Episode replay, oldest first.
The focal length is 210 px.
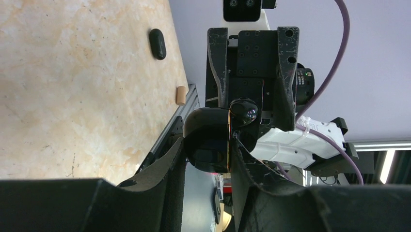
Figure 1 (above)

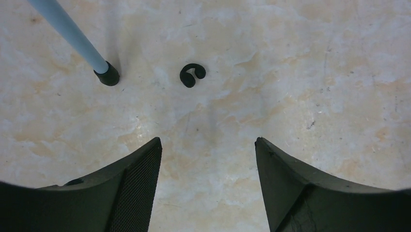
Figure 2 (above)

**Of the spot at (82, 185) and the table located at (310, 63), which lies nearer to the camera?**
the spot at (82, 185)

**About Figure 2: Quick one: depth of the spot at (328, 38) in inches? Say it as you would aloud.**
eight inches

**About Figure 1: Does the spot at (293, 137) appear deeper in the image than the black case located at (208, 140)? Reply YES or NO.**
YES

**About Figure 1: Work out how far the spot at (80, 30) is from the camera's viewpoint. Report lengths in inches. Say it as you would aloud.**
eleven inches

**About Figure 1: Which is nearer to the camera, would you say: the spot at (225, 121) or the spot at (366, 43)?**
the spot at (225, 121)

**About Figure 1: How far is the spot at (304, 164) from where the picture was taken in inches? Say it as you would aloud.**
eighteen inches

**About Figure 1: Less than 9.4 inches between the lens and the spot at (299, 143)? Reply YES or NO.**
NO

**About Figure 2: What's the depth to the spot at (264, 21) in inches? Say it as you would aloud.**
eight inches

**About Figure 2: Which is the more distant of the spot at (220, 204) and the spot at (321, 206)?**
the spot at (220, 204)

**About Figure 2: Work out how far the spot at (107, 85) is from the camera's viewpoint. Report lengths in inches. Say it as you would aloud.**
nine inches

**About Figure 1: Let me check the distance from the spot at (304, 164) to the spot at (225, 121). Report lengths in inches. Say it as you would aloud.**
sixteen inches

